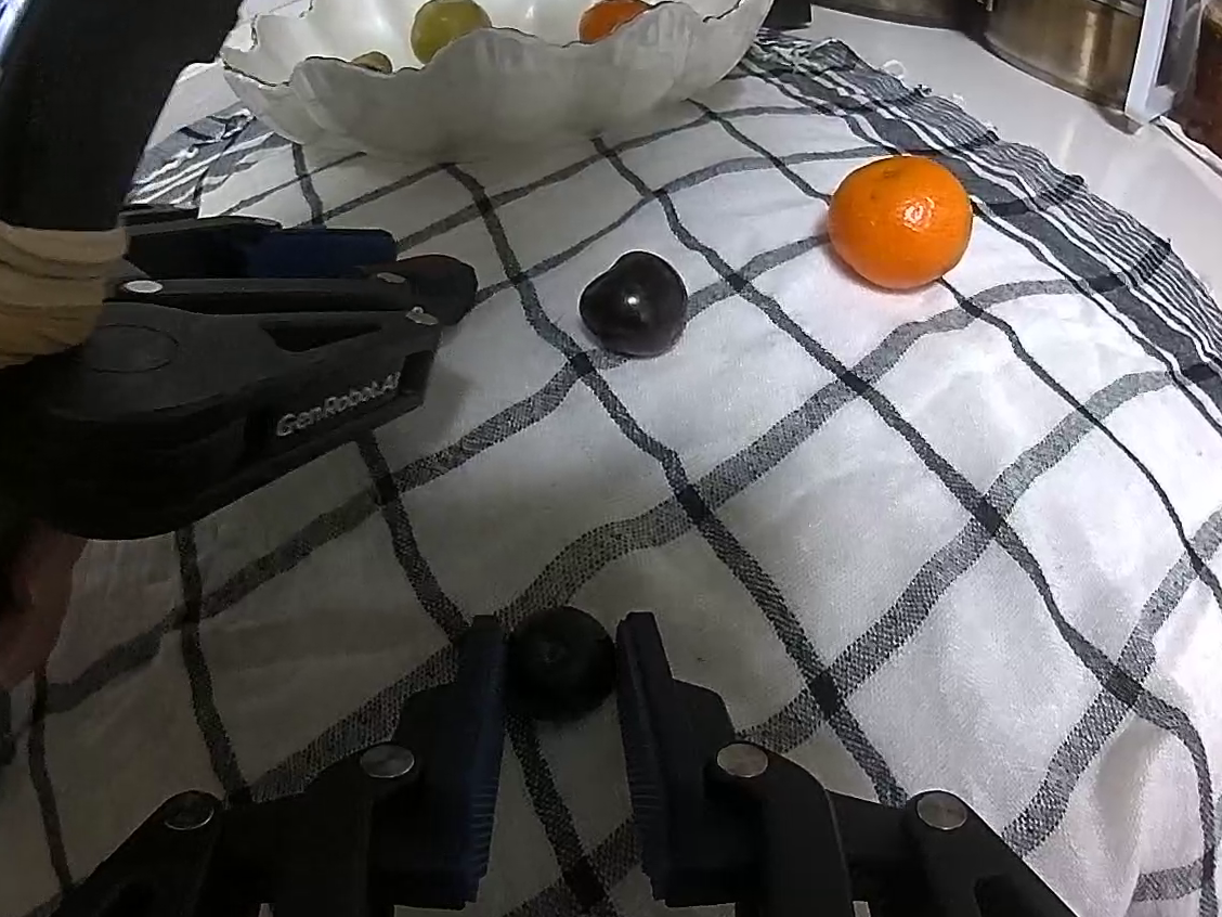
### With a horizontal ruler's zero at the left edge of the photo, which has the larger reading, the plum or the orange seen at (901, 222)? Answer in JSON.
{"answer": "the orange"}

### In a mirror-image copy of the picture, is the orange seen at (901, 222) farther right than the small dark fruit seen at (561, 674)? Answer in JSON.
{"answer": "no"}

